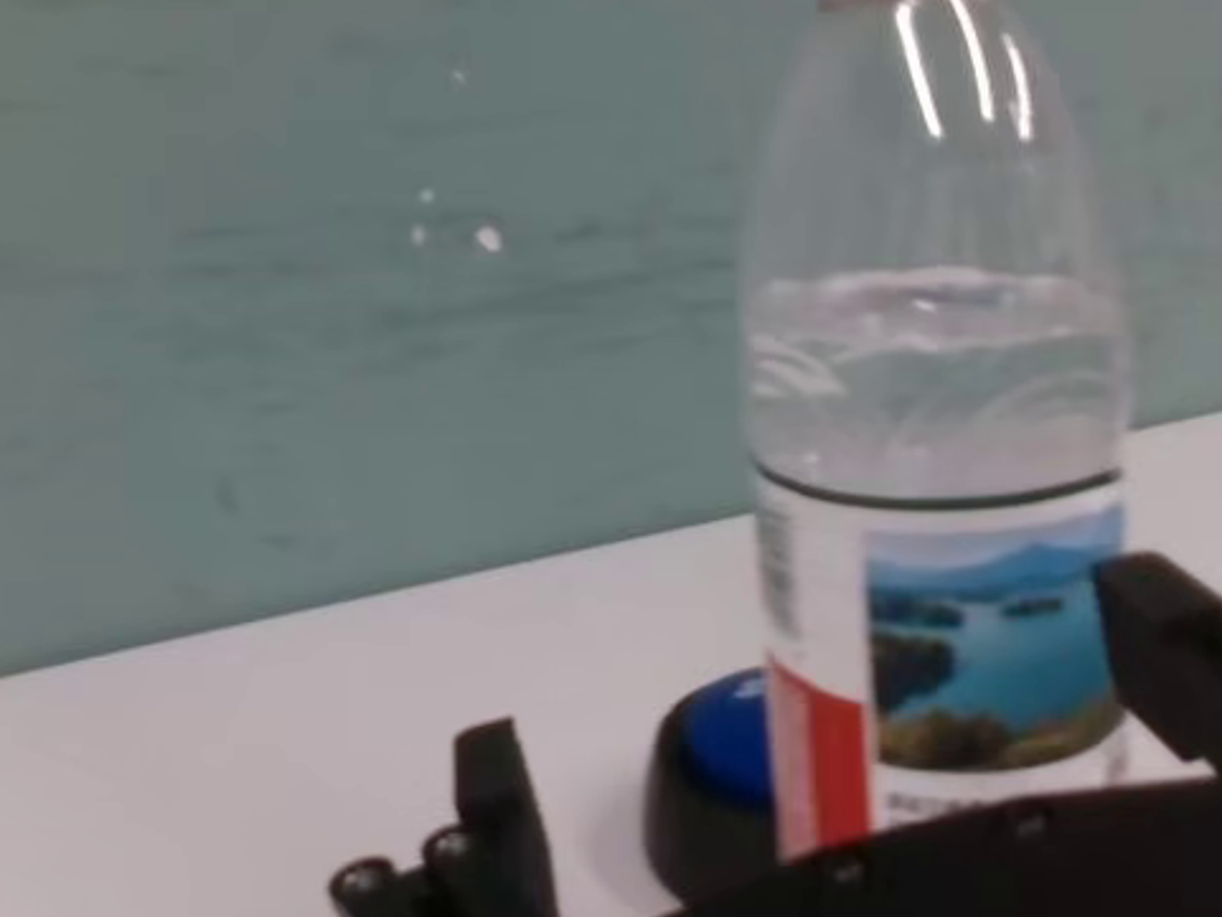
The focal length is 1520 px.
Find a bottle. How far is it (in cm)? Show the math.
Position in the image: (933, 295)
Edges: (744, 351), (1124, 322)
Apparent size = sqrt((1124 - 744)^2 + (351 - 322)^2) = 381 px
Physical size: about 6.1 cm
Distance from the camera = focal length * physical size / apparent size = 1520 * 6.1 / 381 = 24.3 cm
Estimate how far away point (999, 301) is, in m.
0.238
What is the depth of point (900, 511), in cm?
24.3
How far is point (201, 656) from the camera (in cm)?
51.7
